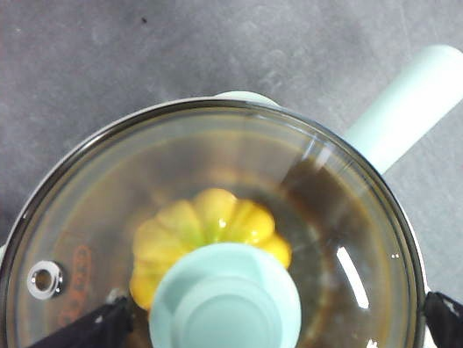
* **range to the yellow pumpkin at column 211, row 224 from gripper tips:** 4.5 cm
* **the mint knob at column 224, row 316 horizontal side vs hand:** left
